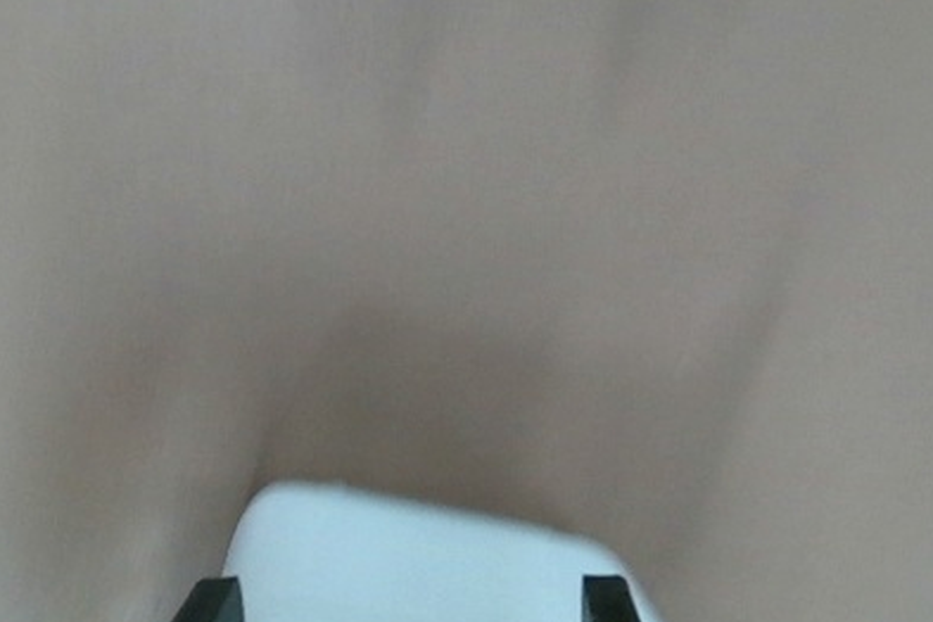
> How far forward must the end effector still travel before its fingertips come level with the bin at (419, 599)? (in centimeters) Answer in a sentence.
The bin at (419, 599) lies ahead of the gripper tips, along the gripper axis, by 9 cm.
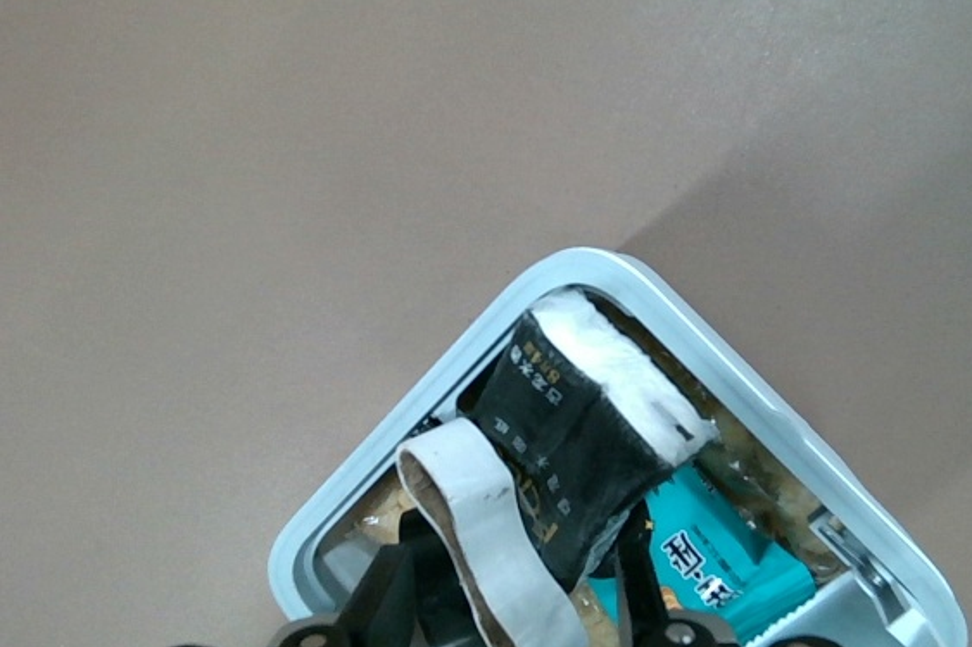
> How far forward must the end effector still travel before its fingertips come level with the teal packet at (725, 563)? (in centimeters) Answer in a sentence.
The teal packet at (725, 563) lies ahead of the gripper tips, along the gripper axis, by 3 cm.
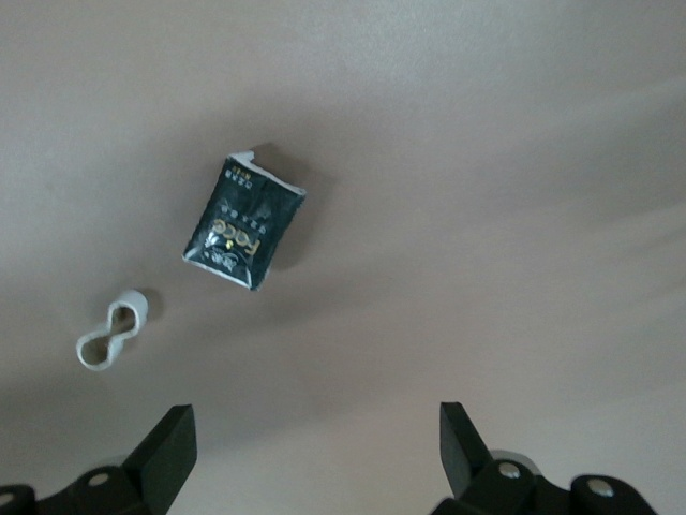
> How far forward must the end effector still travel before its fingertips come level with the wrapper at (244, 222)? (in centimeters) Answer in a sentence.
The wrapper at (244, 222) lies ahead of the gripper tips, along the gripper axis, by 11 cm.
